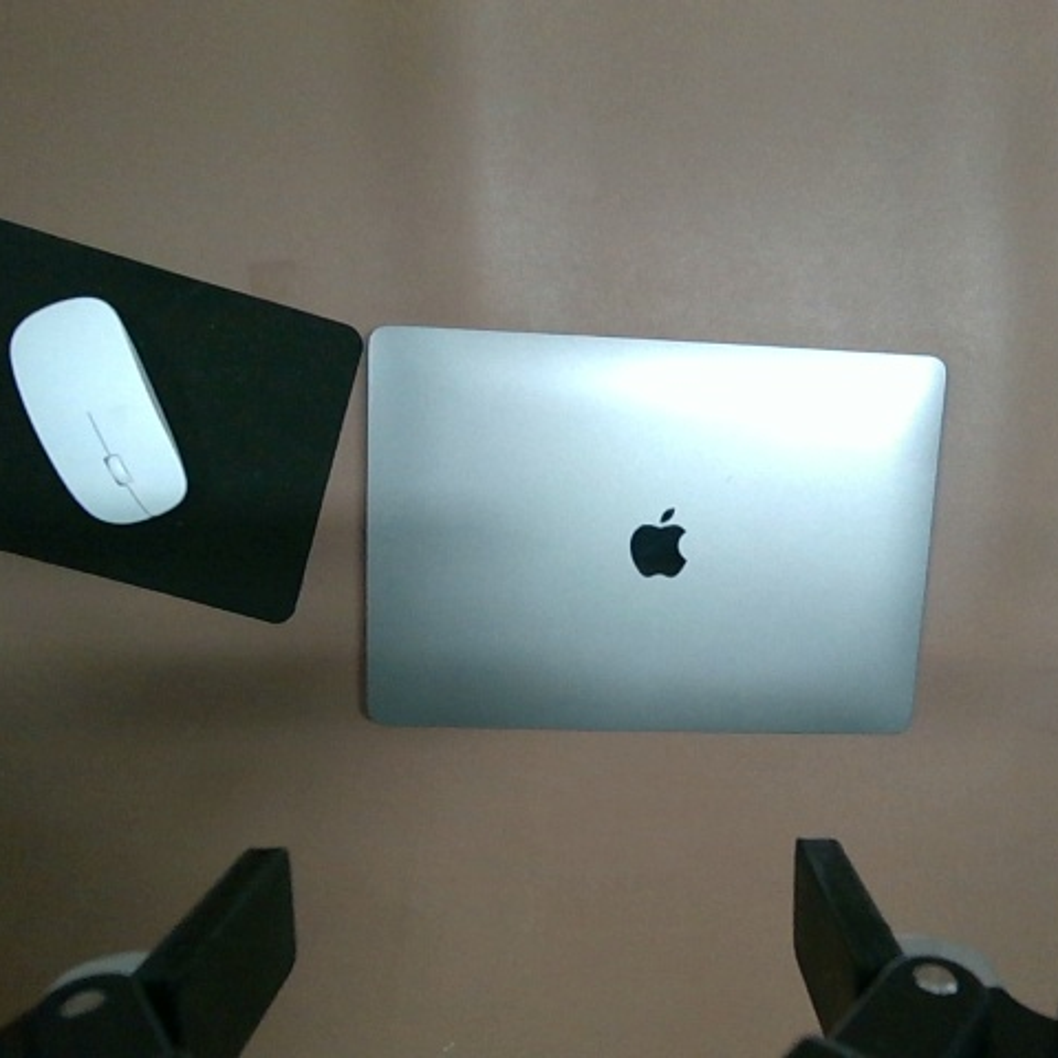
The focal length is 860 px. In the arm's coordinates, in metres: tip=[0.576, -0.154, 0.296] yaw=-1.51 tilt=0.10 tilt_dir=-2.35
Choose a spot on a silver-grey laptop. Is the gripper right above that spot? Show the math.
Silver-grey laptop: at (631, 534)
Going straight down, the gripper lands at: (545, 567)
Error right in the picture ~ 0.045 m
Error up in the picture ~ 0.016 m
Picture right, in the arm's axes = (cos(yaw), sin(yaw)) = (cos(-1.51), sin(-1.51)) = (0.061, -0.998)
Picture up, in the arm's axes = (-sin(yaw), cos(yaw)) = (0.998, 0.061)
Move = error right * picture right + error up * picture up = 0.045 * (0.061, -0.998) + 0.016 * (0.998, 0.061) = (0.019, -0.044) m
New position = tip + move = (0.576, -0.154) + (0.019, -0.044) = (0.595, -0.198) m
Distance to move = sqrt(0.019**2 + (-0.044)**2) = 0.048 m
Lined up (within 0.02 m)? 0.048 >= 0.02, so no
